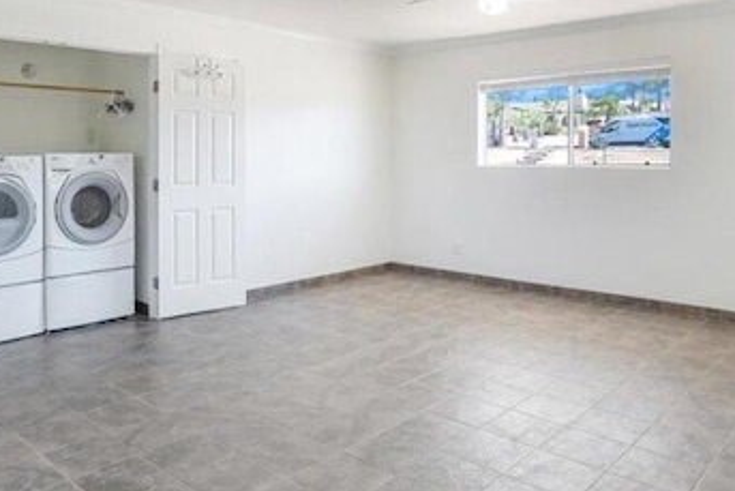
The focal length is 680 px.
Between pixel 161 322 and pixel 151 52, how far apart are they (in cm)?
215

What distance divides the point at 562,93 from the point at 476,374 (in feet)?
11.0

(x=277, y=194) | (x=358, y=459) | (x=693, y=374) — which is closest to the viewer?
(x=358, y=459)

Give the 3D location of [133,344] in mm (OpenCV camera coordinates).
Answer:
(-1666, 699, 4814)

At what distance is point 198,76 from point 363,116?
2.23 metres

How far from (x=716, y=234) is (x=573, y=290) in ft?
4.42

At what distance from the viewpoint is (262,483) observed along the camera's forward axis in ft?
9.07

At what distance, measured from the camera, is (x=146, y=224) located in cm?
560

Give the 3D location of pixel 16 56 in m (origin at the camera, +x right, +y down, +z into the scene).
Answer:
(-2.89, -1.55, 5.49)

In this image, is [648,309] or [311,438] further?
[648,309]

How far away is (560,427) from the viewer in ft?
11.0

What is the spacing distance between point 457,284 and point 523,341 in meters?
2.19

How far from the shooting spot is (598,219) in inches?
242

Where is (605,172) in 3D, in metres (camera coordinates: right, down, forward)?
(2.14, -0.66, 6.08)

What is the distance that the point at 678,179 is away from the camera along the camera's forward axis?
565 centimetres

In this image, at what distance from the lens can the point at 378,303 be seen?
20.1 ft

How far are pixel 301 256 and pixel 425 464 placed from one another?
4.06m

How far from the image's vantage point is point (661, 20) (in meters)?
5.61

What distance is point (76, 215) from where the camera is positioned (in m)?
5.22

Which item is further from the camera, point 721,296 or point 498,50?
point 498,50

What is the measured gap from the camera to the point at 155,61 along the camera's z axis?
5337 mm

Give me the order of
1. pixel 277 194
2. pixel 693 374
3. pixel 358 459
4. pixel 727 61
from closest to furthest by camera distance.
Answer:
pixel 358 459, pixel 693 374, pixel 727 61, pixel 277 194
